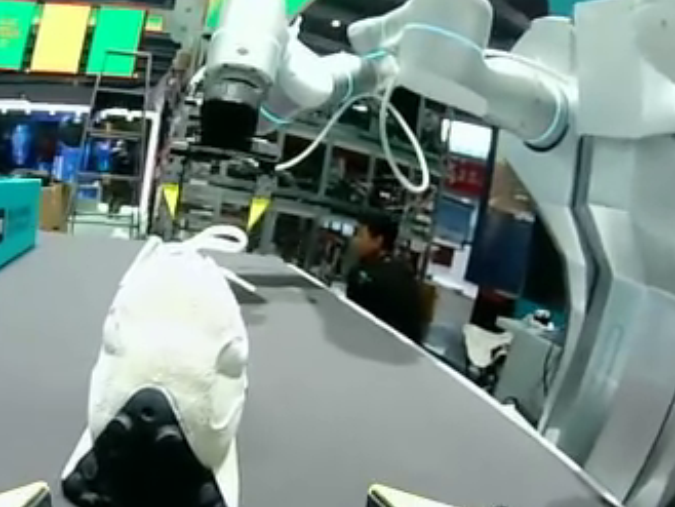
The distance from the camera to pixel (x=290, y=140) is 264.8 cm.
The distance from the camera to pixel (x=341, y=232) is 306.6 cm.
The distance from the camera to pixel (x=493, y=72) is 58.3 cm.
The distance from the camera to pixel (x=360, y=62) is 84.1 cm.
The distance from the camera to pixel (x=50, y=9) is 391.5 cm.
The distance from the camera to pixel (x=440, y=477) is 27.9 cm.
